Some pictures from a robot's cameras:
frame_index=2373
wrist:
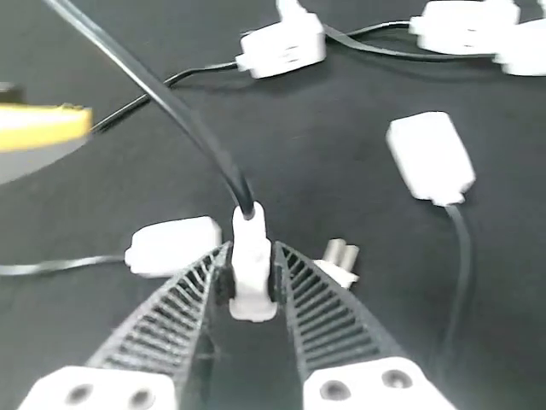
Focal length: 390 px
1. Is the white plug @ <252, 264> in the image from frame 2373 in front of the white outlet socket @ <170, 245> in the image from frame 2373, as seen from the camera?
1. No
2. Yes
2. Yes
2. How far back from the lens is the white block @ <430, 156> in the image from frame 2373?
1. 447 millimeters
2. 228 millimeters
2. 228 millimeters
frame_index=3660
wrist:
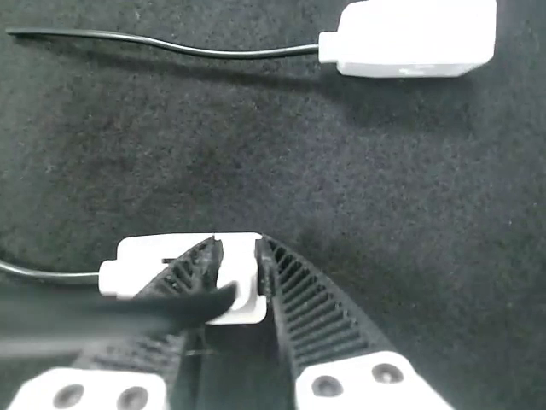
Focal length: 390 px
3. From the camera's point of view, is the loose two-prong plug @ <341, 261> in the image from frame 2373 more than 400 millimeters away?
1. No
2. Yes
1. No
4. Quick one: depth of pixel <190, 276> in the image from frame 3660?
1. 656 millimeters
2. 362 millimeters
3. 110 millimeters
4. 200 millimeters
3. 110 millimeters
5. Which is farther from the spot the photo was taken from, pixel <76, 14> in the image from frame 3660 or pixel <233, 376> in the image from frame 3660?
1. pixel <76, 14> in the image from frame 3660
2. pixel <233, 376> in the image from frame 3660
1. pixel <76, 14> in the image from frame 3660
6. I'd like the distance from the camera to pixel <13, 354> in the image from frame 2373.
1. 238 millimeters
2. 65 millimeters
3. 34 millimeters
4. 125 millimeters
1. 238 millimeters
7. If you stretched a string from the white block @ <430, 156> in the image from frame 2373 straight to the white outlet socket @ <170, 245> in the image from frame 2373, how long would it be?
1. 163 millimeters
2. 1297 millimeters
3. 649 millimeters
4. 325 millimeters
1. 163 millimeters
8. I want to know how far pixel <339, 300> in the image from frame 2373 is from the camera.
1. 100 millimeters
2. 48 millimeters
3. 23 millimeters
1. 100 millimeters
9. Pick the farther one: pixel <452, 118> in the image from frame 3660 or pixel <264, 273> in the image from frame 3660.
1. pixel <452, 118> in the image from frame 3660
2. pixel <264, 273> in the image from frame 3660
1. pixel <452, 118> in the image from frame 3660
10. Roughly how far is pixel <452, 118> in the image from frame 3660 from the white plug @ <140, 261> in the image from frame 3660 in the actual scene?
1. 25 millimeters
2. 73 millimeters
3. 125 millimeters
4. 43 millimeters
3. 125 millimeters
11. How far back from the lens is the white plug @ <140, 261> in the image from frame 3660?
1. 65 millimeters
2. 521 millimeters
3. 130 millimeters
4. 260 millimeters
3. 130 millimeters
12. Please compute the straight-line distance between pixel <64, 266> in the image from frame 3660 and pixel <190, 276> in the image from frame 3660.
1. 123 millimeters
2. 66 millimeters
2. 66 millimeters
